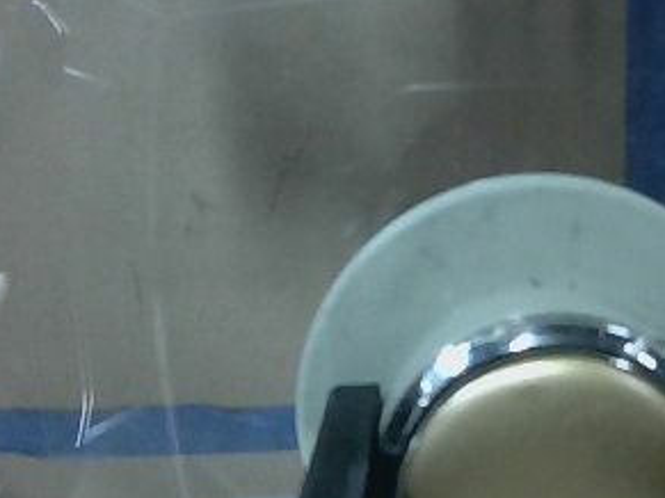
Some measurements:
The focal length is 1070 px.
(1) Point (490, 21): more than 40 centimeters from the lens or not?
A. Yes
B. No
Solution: B
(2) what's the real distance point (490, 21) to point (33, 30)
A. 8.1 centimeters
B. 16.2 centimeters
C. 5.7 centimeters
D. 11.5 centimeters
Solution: A
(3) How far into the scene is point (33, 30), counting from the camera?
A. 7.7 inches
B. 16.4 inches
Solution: A
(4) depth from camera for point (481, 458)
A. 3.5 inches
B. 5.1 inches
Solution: B
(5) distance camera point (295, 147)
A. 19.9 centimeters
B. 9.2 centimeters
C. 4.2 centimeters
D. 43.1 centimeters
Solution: A
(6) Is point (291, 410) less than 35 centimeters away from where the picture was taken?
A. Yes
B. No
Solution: A
